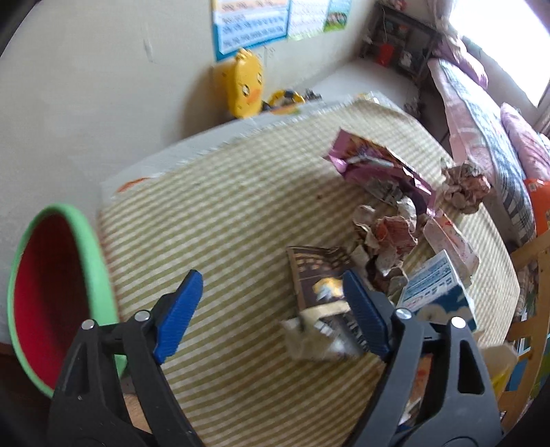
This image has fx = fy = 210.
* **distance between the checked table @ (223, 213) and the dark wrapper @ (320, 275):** 0.109 metres.
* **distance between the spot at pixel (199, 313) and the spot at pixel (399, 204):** 0.196 metres.
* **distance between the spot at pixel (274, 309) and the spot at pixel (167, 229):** 0.125 metres.
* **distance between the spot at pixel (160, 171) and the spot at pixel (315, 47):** 1.109 metres.
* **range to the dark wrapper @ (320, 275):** 0.146 metres.
